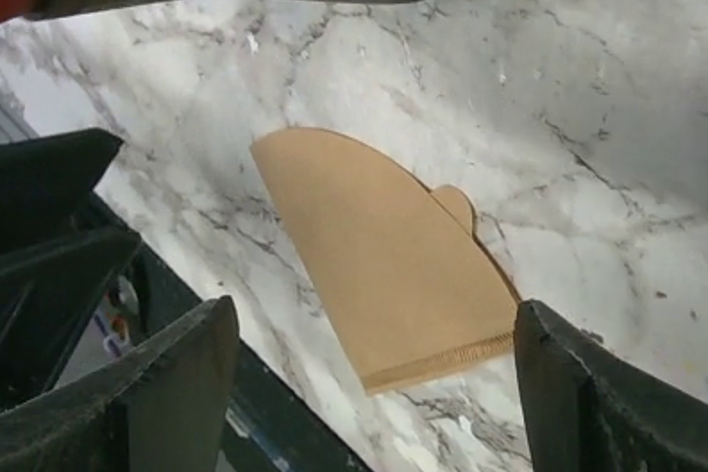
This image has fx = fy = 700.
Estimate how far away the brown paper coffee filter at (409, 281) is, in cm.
25.0
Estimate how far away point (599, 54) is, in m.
0.164
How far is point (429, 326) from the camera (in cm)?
25.0
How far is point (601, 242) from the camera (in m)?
0.181
